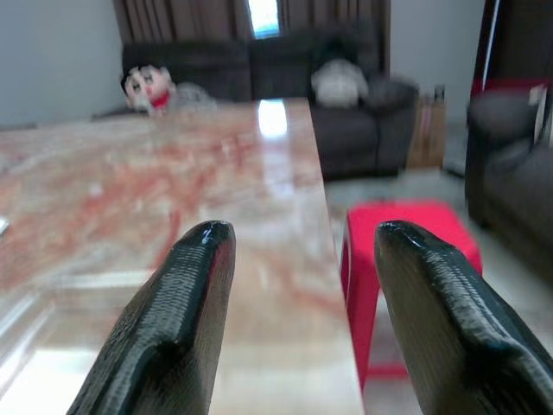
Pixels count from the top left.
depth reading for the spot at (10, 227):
37.0 centimetres.
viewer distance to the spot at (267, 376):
18.5 centimetres.
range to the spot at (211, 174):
45.0 centimetres.
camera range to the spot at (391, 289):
9.5 centimetres.
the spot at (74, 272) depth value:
28.3 centimetres.
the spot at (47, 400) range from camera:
18.2 centimetres.
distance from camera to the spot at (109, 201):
40.6 centimetres.
